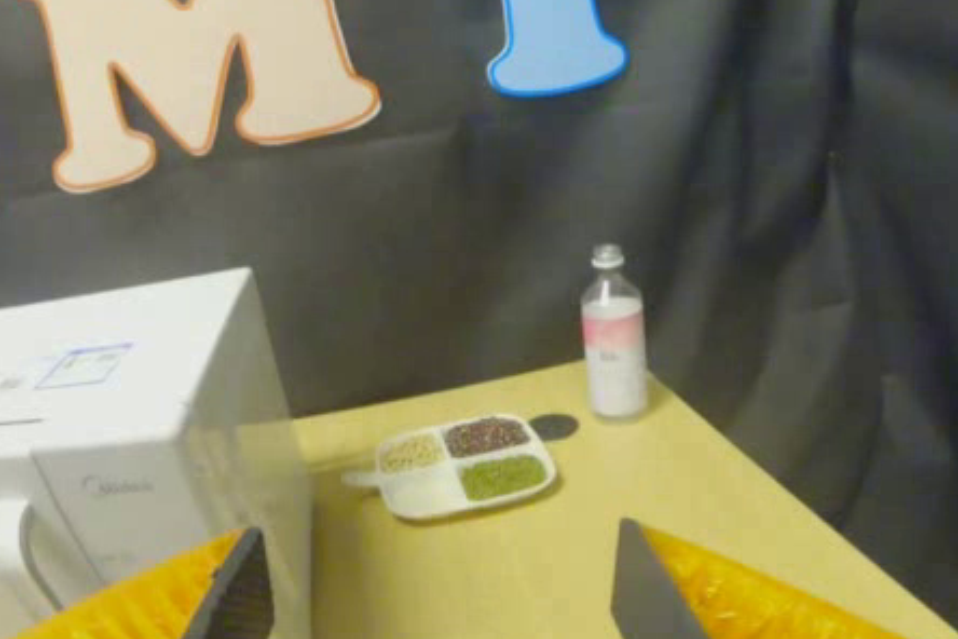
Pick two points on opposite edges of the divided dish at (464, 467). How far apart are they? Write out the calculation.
Physical span ≈ 16.4 cm
Edge pixels: (374, 487), (549, 449)
Apparent span = √((549 − 374)² + (487 − 449)²) = 179 px
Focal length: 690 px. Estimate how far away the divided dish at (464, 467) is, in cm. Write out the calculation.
Depth = focal length × physical span ÷ apparent span = 690 × 16.4 ÷ 179 = 63.2 cm
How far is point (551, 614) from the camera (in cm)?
40.7
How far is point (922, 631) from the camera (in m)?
0.282
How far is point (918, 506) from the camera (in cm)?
70.1
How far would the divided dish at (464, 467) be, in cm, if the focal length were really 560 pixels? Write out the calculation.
Depth = focal length × physical span ÷ apparent span = 560 × 16.4 ÷ 179 = 51.3 cm
